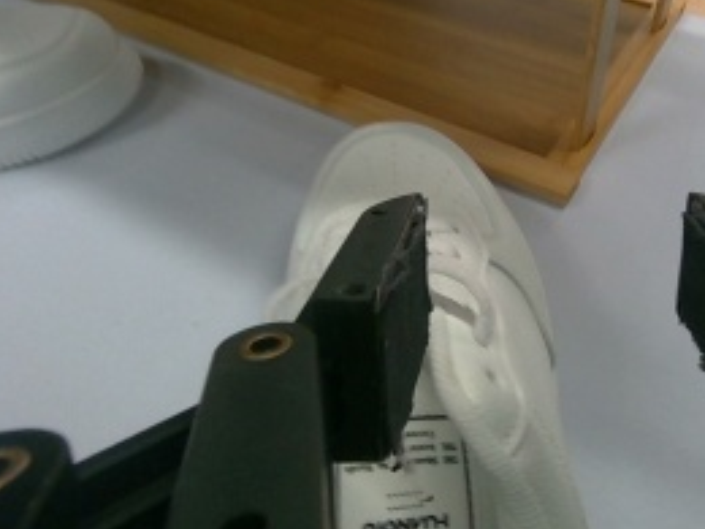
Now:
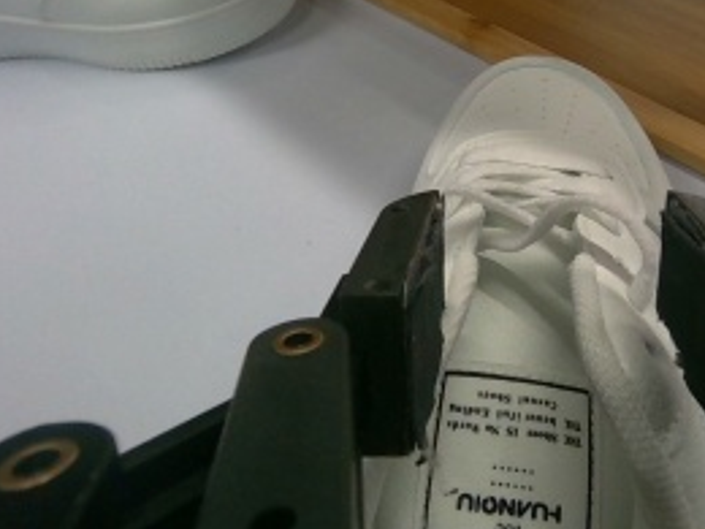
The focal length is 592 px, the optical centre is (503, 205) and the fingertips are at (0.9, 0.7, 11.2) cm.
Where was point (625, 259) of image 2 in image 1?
[470, 302]
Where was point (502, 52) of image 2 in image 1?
[356, 113]
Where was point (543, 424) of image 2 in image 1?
[424, 451]
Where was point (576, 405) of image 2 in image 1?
[448, 430]
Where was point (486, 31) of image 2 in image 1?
[338, 92]
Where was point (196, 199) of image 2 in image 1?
[65, 300]
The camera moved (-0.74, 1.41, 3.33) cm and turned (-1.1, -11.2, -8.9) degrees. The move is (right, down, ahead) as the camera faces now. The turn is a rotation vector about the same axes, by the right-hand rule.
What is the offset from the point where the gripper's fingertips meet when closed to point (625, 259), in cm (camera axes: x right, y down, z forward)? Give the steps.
Same point in image 1: (470, 302)
Lens distortion: small
Corrected for the turn = (470, 302) rotated by (1.1, 11.2, 8.9) degrees = (572, 294)
Parallax in x = 572 - 625 = -53 px
Pixels from centre = 572 - 503 = 69 px
Depth = (focal length · move right - pixels from centre · move ahead) / parallax = (592 · (-0.74) - 69 · 3.33) / (-53) = (-438.08 - 229.77) / (-53) = -667.85 / (-53) = 12.6 cm
Right of the camera = (x - centre x) · depth / focal length = (625 - 503) · 12.6 / 592 = 2.6 cm
Down from the camera = (y - centre y) · depth / focal length = (259 - 205) · 12.6 / 592 = 1.1 cm
From the fingertips = (right, down, depth) - fingertips = (2.6, 1.1, 12.6) - (0.9, 0.7, 11.2) = (1.7, 0.4, 1.4) cm
Between the fingers? maybe
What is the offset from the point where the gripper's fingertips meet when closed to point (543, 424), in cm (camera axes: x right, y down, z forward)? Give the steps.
Same point in image 1: (424, 451)
Lens distortion: small
Corrected for the turn = (424, 451) rotated by (1.1, 11.2, 8.9) degrees = (504, 429)
Parallax in x = 504 - 543 = -39 px
Pixels from centre = 504 - 503 = 1 px
Depth = (focal length · move right - pixels from centre · move ahead) / parallax = (592 · (-0.74) - 1 · 3.33) / (-39) = (-438.08 - 3.33) / (-39) = -441.41 / (-39) = 11.3 cm
Right of the camera = (x - centre x) · depth / focal length = (543 - 503) · 11.3 / 592 = 0.8 cm
Down from the camera = (y - centre y) · depth / focal length = (424 - 205) · 11.3 / 592 = 4.2 cm
From the fingertips = (right, down, depth) - fingertips = (0.8, 4.2, 11.3) - (0.9, 0.7, 11.2) = (-0.1, 3.5, 0.1) cm
Between the fingers? no
